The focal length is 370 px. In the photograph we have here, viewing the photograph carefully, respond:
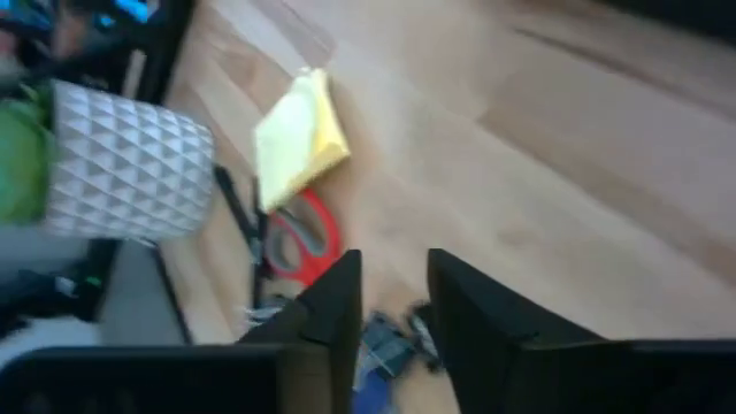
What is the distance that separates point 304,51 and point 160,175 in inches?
6.57

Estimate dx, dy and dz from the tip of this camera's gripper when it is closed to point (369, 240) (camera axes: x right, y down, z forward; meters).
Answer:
(-0.009, 0.003, 0.112)

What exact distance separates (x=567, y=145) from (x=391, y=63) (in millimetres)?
114

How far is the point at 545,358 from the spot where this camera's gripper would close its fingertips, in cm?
6.1

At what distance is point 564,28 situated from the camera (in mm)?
157

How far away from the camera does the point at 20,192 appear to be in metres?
0.27

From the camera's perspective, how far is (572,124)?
15.2 centimetres

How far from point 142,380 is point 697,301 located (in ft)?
0.52

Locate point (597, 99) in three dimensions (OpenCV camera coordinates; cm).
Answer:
(9.1, -4.2, 14.6)

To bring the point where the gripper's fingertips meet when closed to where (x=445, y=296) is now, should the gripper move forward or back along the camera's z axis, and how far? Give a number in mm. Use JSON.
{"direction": "back", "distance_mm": 21}

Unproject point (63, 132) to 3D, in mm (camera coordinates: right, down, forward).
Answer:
(-229, -55, 279)

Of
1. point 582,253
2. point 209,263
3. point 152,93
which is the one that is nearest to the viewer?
point 582,253

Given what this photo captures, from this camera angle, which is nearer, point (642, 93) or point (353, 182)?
point (642, 93)

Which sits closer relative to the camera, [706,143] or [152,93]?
[706,143]

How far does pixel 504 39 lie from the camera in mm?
175

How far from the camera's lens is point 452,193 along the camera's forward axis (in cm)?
18.7

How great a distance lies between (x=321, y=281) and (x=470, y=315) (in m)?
0.03

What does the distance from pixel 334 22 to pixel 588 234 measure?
212mm

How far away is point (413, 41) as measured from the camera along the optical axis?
211 mm

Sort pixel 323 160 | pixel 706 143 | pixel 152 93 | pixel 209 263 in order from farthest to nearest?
pixel 152 93 > pixel 209 263 > pixel 323 160 > pixel 706 143

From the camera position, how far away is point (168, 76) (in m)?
0.48

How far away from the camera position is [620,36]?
143 mm

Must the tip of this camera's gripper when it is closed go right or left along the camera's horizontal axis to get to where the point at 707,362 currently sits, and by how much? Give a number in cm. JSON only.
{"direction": "right", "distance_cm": 2.2}

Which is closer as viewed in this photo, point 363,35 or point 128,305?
point 363,35

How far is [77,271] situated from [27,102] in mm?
387

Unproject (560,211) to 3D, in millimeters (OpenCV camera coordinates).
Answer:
(80, 2, 153)

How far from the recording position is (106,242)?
58.7cm
